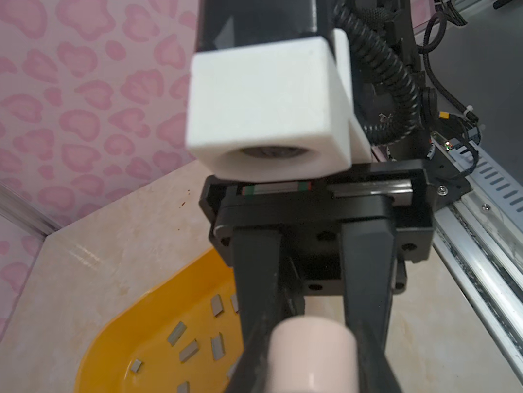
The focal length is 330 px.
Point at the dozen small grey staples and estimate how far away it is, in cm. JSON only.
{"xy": [188, 351], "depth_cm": 42.0}
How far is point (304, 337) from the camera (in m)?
0.074
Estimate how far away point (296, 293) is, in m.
0.135
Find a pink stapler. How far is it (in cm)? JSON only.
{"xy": [311, 375], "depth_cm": 6.7}
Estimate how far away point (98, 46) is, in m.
0.607
